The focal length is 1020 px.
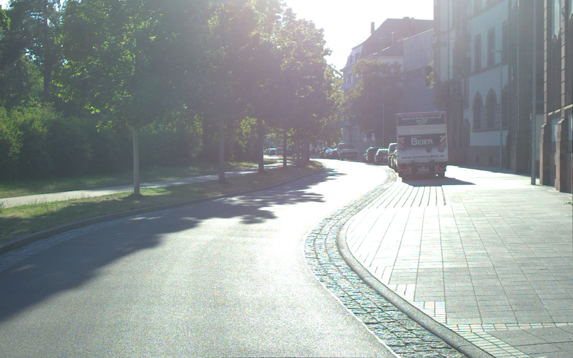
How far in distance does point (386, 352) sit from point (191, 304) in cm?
259

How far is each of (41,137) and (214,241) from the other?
22044 mm

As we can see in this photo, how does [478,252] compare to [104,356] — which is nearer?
[104,356]

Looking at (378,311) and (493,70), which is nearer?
(378,311)

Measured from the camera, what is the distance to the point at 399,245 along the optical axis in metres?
15.1

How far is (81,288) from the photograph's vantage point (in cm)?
1078

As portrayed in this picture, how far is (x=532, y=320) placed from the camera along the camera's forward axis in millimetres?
8841

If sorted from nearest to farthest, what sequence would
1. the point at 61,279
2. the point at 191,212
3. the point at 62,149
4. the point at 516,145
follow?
the point at 61,279
the point at 191,212
the point at 62,149
the point at 516,145

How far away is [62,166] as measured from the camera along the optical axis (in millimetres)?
37373

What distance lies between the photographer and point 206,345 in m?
7.70

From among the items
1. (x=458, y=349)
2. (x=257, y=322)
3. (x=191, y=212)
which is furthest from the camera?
(x=191, y=212)

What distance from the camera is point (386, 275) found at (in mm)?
11954

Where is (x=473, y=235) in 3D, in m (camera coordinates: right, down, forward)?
(2.95, 0.94, 16.00)

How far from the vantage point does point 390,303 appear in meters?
10.1

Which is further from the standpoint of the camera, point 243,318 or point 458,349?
point 243,318

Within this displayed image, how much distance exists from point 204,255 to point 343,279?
2.54 m

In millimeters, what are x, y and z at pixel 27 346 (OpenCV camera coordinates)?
(-1941, 1285, 7715)

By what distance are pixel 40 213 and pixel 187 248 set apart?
6990 mm

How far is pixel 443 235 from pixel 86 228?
6399 millimetres

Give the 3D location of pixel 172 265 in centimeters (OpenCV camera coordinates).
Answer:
(-139, 111, 1262)

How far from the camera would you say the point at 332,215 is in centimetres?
2118

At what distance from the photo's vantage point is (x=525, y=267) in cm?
1216

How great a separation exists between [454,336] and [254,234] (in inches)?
344
